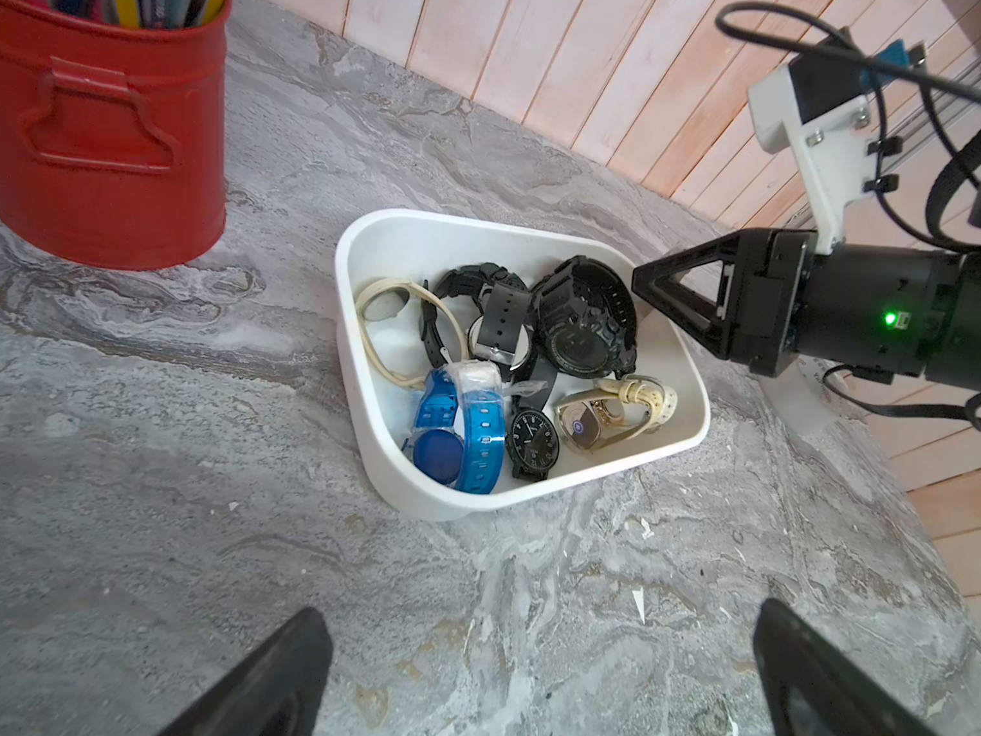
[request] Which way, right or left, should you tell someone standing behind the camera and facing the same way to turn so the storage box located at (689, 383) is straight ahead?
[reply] right
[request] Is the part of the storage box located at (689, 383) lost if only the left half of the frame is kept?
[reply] yes
